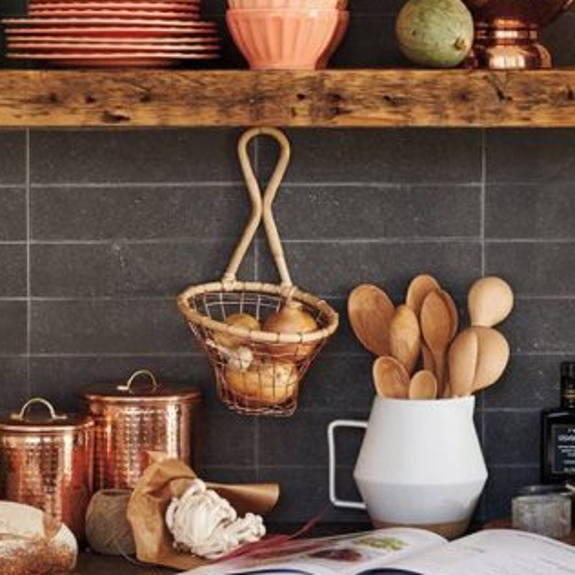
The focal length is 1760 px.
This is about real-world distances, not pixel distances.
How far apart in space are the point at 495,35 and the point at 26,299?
3.00ft

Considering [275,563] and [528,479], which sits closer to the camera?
[275,563]

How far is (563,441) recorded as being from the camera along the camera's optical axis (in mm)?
2886

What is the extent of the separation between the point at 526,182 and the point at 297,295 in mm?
432

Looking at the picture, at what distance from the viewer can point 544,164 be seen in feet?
9.65

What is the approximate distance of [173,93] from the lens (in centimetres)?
260

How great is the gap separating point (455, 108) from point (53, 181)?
0.76 m

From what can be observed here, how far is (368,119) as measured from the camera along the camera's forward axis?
2.60m

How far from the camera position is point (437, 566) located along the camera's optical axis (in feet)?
8.08

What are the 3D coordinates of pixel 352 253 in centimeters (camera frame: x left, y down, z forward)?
(-11, -6, 297)

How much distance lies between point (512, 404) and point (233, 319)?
0.50m

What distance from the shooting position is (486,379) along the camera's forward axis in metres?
2.88

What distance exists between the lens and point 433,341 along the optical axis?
9.59 feet

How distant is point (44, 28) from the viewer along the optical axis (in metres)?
2.68

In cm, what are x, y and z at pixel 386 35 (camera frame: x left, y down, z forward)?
(-17, -42, 293)

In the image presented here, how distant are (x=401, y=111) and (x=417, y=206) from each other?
1.27 ft

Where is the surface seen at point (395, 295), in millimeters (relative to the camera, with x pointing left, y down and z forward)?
(-183, 14, 2970)

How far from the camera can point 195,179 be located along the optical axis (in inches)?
117

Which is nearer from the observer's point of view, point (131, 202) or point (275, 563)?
point (275, 563)

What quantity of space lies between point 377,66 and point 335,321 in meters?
0.44
